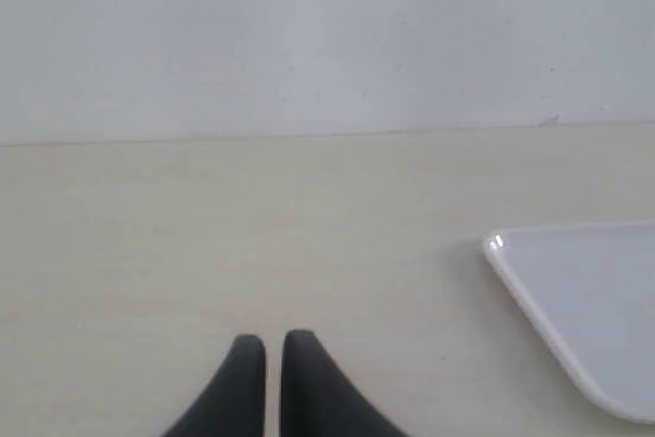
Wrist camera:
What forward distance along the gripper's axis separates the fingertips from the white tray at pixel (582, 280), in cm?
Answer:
Around 30 centimeters
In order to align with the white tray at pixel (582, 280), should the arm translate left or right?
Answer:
Right
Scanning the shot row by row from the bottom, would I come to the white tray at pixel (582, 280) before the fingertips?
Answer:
No
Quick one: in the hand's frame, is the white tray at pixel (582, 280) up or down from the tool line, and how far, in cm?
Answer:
10 centimeters down
